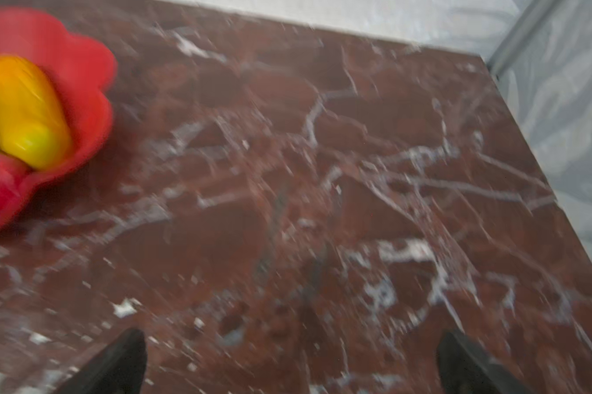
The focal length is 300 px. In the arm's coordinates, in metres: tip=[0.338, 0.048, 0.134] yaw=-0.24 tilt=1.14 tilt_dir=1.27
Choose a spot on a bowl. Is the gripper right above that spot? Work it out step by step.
Bowl: at (78, 62)
Spot straight below the gripper: (262, 384)
Offset right in the image: about -0.187 m
Offset up in the image: about 0.233 m
Image right, in the arm's axes = (cos(yaw), sin(yaw)) = (cos(-0.24), sin(-0.24)) = (0.971, -0.238)
Image up, in the arm's axes = (-sin(yaw), cos(yaw)) = (0.238, 0.971)
Move = offset right * image right + offset up * image up = -0.187 * (0.971, -0.238) + 0.233 * (0.238, 0.971) = (-0.126, 0.271) m
Target = tip + move = (0.338, 0.048) + (-0.126, 0.271) = (0.212, 0.319) m
Length of the move = sqrt((-0.126)^2 + 0.271^2) = 0.299 m
Lined up (within 0.02 m)? 0.299 >= 0.02, so no
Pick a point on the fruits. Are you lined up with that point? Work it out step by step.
Fruits: at (23, 108)
Spot straight below the gripper: (262, 384)
Offset right in the image: about -0.202 m
Offset up in the image: about 0.168 m
Image right, in the arm's axes = (cos(yaw), sin(yaw)) = (cos(-0.24), sin(-0.24)) = (0.971, -0.238)
Image up, in the arm's axes = (-sin(yaw), cos(yaw)) = (0.238, 0.971)
Move = offset right * image right + offset up * image up = -0.202 * (0.971, -0.238) + 0.168 * (0.238, 0.971) = (-0.156, 0.211) m
Target = tip + move = (0.338, 0.048) + (-0.156, 0.211) = (0.182, 0.259) m
Length of the move = sqrt((-0.156)^2 + 0.211^2) = 0.262 m
Lined up (within 0.02 m)? 0.262 >= 0.02, so no
